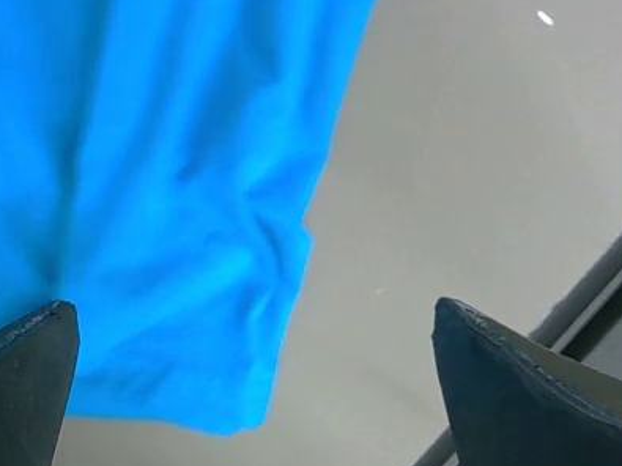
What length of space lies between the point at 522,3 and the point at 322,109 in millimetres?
97

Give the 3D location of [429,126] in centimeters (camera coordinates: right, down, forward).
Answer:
(4.9, -4.5, 26.6)

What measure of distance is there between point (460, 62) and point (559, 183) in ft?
0.28

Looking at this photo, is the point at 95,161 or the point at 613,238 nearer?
the point at 95,161

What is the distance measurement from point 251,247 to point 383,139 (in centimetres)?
7.2

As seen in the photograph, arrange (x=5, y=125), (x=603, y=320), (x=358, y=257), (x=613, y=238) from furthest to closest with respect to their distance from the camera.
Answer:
(x=603, y=320) > (x=613, y=238) > (x=358, y=257) > (x=5, y=125)

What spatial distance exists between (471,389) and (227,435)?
18.3 cm

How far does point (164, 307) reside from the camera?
0.24m

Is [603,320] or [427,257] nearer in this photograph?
[427,257]

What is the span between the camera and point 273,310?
10.42 inches

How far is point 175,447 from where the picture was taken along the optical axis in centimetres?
27.8

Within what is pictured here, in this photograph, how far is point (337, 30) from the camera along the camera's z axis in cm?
23.1

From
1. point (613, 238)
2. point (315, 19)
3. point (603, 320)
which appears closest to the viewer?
point (315, 19)

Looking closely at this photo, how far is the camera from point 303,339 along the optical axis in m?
0.28

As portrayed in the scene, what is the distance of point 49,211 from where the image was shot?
21.3 centimetres

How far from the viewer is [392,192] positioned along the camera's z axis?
27.1 centimetres

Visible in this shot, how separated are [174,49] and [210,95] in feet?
0.07

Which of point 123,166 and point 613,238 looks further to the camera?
point 613,238

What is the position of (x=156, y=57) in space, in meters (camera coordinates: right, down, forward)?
(-0.054, -0.061, 0.210)

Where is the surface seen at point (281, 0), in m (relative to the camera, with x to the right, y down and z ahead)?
(-0.011, -0.082, 0.218)

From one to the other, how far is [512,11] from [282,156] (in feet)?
0.37

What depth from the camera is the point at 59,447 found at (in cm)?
25.6

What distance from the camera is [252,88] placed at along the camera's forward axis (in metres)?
0.23
